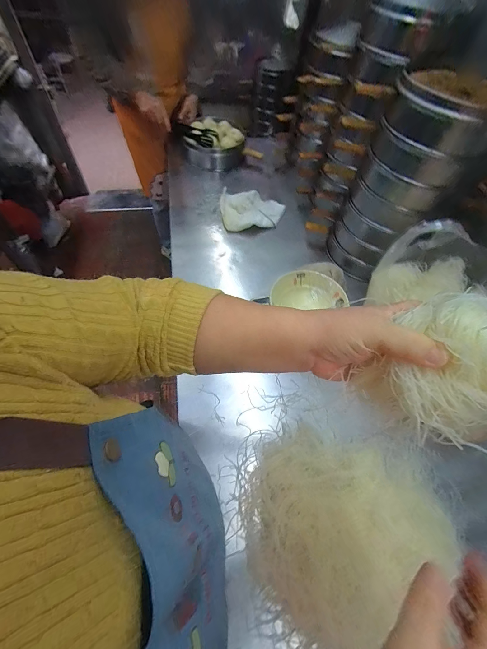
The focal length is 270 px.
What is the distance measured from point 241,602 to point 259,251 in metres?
0.780

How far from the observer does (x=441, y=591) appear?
0.191 m

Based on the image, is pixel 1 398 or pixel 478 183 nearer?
pixel 1 398

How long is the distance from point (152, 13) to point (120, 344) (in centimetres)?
87.9

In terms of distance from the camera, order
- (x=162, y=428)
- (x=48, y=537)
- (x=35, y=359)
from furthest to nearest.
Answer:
(x=162, y=428), (x=35, y=359), (x=48, y=537)

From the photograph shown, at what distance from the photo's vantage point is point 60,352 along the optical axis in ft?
0.615

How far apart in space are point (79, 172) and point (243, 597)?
2.378 m

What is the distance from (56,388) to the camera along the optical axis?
17.3cm

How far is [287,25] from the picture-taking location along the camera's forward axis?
1531 millimetres

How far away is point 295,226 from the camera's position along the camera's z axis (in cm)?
87.5

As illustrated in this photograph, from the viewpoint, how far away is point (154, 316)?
0.272 meters

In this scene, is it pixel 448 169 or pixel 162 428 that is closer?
pixel 162 428

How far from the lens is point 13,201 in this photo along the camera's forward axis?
1.385 m

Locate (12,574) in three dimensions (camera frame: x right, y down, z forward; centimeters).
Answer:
(-10.3, 11.1, 12.0)

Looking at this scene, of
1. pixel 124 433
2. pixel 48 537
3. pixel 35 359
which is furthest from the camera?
pixel 124 433

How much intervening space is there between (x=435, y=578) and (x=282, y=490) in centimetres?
29.4

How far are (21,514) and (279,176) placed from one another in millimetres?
1131

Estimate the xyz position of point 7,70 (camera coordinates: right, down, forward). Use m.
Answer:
(-1.145, -1.233, 1.314)

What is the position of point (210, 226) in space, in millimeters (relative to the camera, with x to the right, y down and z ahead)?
(-108, -318, 881)

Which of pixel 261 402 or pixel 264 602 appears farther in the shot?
pixel 261 402

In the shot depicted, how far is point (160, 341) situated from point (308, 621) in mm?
489

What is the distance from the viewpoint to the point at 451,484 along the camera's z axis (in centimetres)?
52.8

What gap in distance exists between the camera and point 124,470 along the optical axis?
0.196 meters
